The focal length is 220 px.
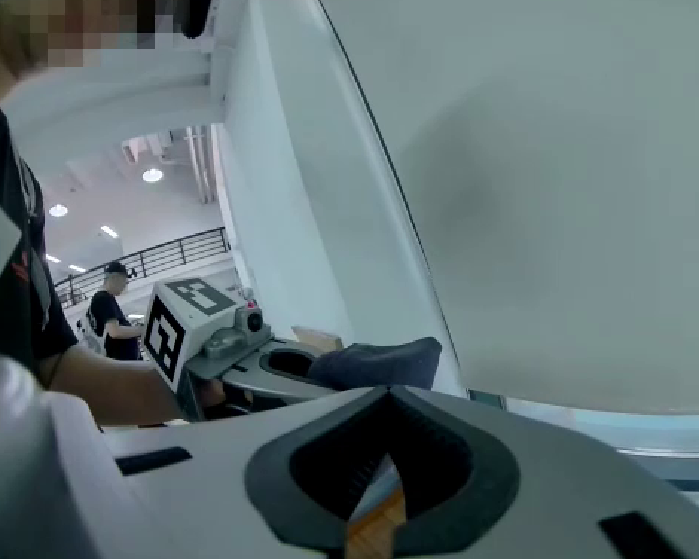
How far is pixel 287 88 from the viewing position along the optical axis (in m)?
0.473

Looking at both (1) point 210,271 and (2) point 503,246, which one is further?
(1) point 210,271

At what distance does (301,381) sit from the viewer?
6.50 inches

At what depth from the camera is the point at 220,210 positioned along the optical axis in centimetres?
608.3

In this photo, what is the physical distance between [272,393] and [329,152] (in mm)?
509

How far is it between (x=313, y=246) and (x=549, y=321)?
1.625 ft

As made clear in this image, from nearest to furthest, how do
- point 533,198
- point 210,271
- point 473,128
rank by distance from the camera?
point 533,198 → point 473,128 → point 210,271

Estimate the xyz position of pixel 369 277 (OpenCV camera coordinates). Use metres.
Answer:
(0.043, -0.005, 0.486)

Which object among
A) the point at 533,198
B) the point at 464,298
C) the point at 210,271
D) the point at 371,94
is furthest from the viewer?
the point at 210,271

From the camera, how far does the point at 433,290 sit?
0.523 metres

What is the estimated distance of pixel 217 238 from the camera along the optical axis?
20.265ft

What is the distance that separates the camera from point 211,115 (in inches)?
60.95

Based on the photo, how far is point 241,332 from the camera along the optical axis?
0.657 ft

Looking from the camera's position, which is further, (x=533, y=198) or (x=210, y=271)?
(x=210, y=271)

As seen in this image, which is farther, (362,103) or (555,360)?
(362,103)

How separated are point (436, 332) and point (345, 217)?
0.360 meters

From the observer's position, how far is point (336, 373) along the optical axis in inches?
6.51

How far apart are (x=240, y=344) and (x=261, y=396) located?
0.194 feet

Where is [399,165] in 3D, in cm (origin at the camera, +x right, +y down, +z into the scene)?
(11.4, -27.9, 50.2)

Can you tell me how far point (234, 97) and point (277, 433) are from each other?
1.682 m

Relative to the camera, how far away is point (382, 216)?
52.5 cm

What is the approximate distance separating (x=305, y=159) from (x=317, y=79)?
0.972ft

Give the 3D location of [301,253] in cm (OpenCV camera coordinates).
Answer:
(-12.9, -6.8, 60.0)
